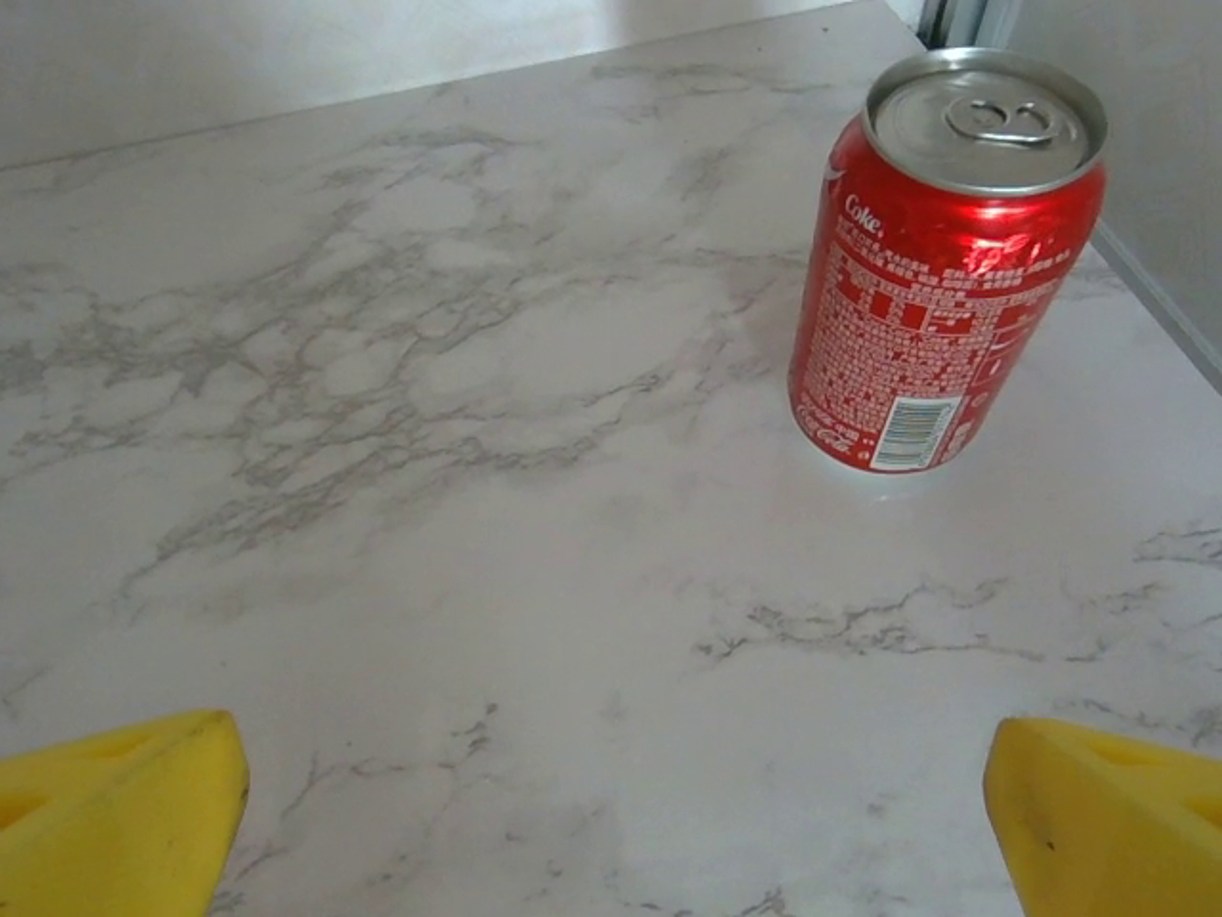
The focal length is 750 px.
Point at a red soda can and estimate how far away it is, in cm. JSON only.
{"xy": [948, 258], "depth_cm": 17.2}
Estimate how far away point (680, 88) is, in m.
0.39
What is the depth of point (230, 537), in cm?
26.4
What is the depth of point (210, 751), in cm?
8.7
